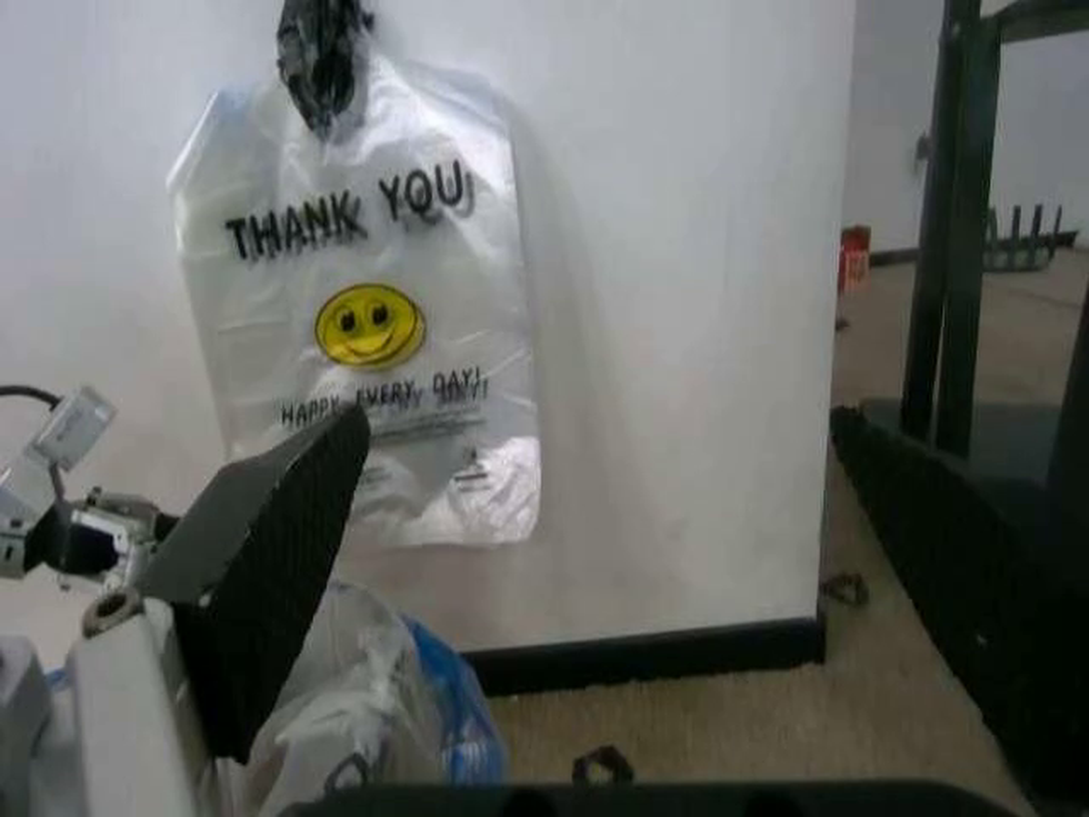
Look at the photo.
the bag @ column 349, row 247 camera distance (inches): 21.0
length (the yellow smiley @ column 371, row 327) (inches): 4.4
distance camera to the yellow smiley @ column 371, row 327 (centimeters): 54.7
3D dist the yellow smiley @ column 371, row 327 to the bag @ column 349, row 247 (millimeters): 61
